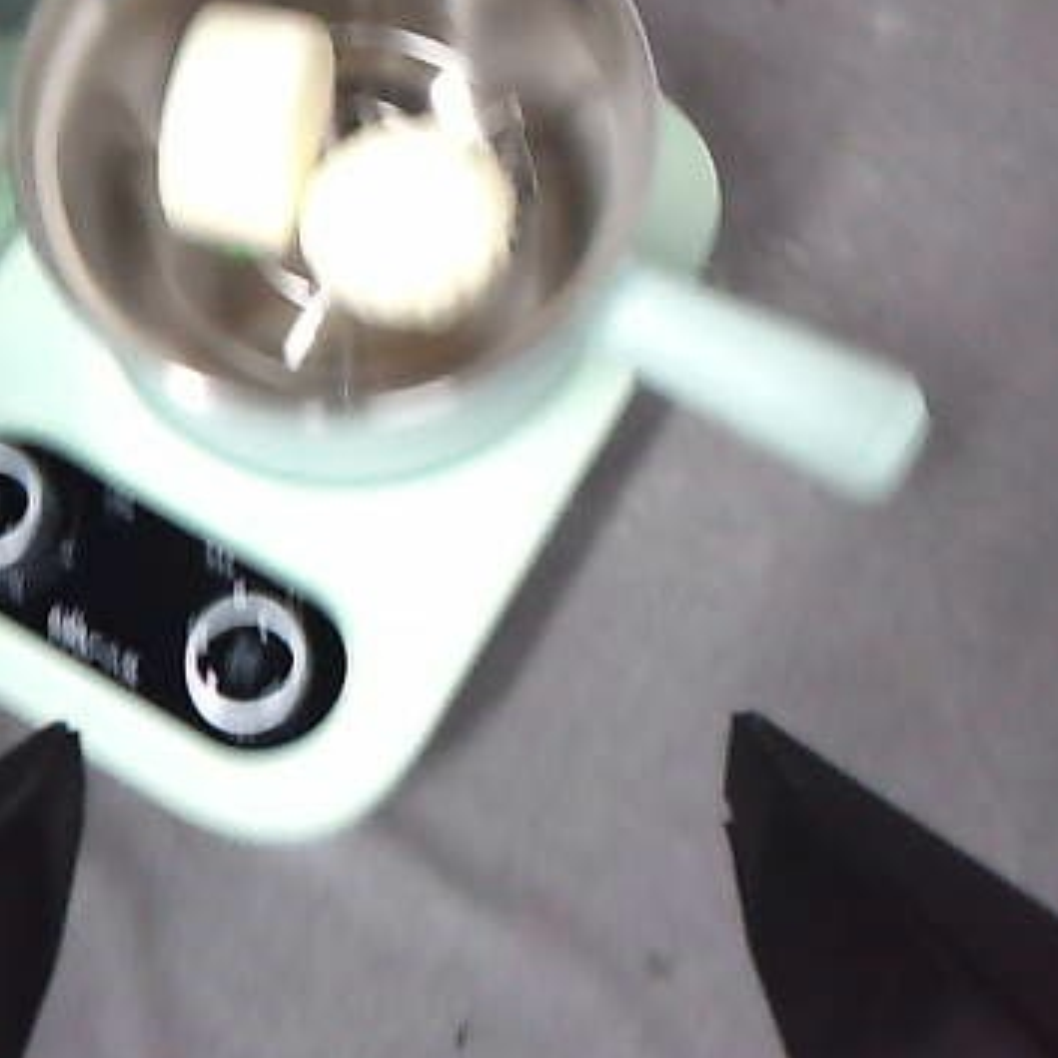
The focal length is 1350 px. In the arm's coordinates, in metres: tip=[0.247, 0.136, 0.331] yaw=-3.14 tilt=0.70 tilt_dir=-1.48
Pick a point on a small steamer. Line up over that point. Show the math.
Small steamer: at (573, 10)
Spot straight below the gripper: (464, 861)
Offset right in the picture: about 0.028 m
Offset up in the picture: about 0.184 m
Picture right, in the arm's axes = (cos(yaw), sin(yaw)) = (cos(-3.14), sin(-3.14)) = (-1.000, -0.002)
Picture up, in the arm's axes = (-sin(yaw), cos(yaw)) = (0.002, -1.000)
Move = offset right * picture right + offset up * picture up = 0.028 * (-1.000, -0.002) + 0.184 * (0.002, -1.000) = (-0.028, -0.184) m
New position = tip + move = (0.247, 0.136) + (-0.028, -0.184) = (0.219, -0.048) m
Distance to move = sqrt((-0.028)^2 + (-0.184)^2) = 0.186 m
Lined up already (within 0.02 m)? 0.186 >= 0.02, so no
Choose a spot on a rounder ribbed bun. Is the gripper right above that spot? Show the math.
Rounder ribbed bun: at (409, 220)
Spot straight below the gripper: (464, 861)
Offset right in the picture: about -0.012 m
Offset up in the picture: about 0.147 m
Picture right, in the arm's axes = (cos(yaw), sin(yaw)) = (cos(-3.14), sin(-3.14)) = (-1.000, -0.002)
Picture up, in the arm's axes = (-sin(yaw), cos(yaw)) = (0.002, -1.000)
Move = offset right * picture right + offset up * picture up = -0.012 * (-1.000, -0.002) + 0.147 * (0.002, -1.000) = (0.012, -0.147) m
New position = tip + move = (0.247, 0.136) + (0.012, -0.147) = (0.259, -0.011) m
Distance to move = sqrt(0.012^2 + (-0.147)^2) = 0.147 m
Lined up (within 0.02 m)? 0.147 >= 0.02, so no
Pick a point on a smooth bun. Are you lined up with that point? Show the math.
Smooth bun: at (241, 121)
Spot straight below the gripper: (464, 861)
Offset right in the picture: about -0.053 m
Offset up in the picture: about 0.171 m
Picture right, in the arm's axes = (cos(yaw), sin(yaw)) = (cos(-3.14), sin(-3.14)) = (-1.000, -0.002)
Picture up, in the arm's axes = (-sin(yaw), cos(yaw)) = (0.002, -1.000)
Move = offset right * picture right + offset up * picture up = -0.053 * (-1.000, -0.002) + 0.171 * (0.002, -1.000) = (0.053, -0.171) m
New position = tip + move = (0.247, 0.136) + (0.053, -0.171) = (0.300, -0.035) m
Distance to move = sqrt(0.053^2 + (-0.171)^2) = 0.179 m
Lined up (within 0.02 m)? 0.179 >= 0.02, so no
